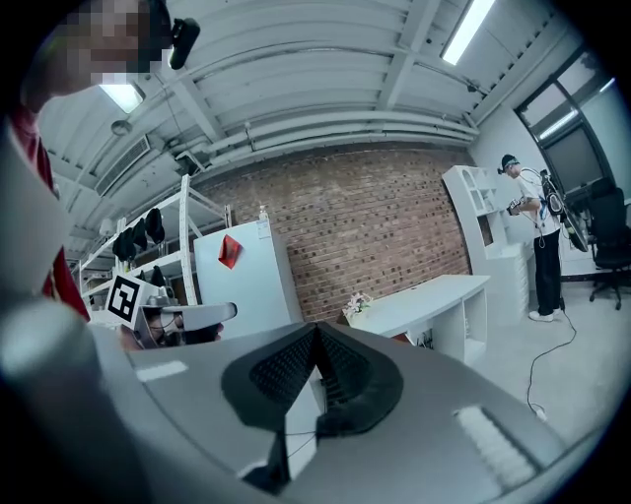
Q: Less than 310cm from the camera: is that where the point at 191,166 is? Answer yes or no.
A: Yes.
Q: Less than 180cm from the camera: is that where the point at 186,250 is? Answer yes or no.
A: Yes.
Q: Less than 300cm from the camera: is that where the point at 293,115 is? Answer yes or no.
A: Yes.
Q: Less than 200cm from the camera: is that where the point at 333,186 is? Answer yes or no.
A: Yes.
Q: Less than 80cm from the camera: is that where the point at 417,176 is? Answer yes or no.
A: No.
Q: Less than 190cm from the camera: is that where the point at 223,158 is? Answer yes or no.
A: Yes.
